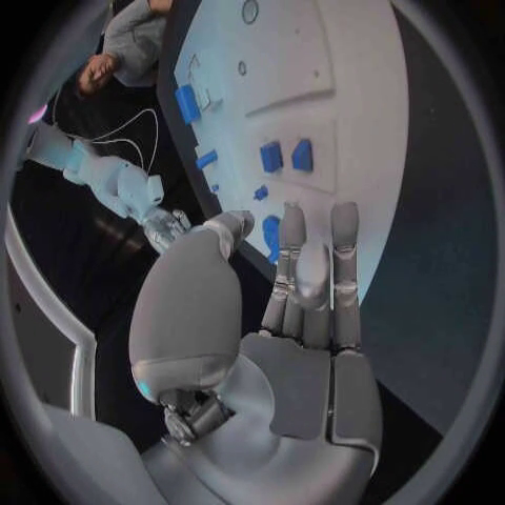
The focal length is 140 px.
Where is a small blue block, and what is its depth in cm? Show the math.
Position in the image: (302, 155)
Edge pixels: (301, 140), (302, 171)
Size in the image = √((302 − 301)² + (171 − 140)²) = 31 px
Real size ≈ 2.2 cm
Distance from the camera = focal length × real size ÷ size in the image = 140 × 2.2 ÷ 31 = 9.9 cm
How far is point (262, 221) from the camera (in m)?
0.25
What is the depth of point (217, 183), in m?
0.31
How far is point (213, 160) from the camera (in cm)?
22.8
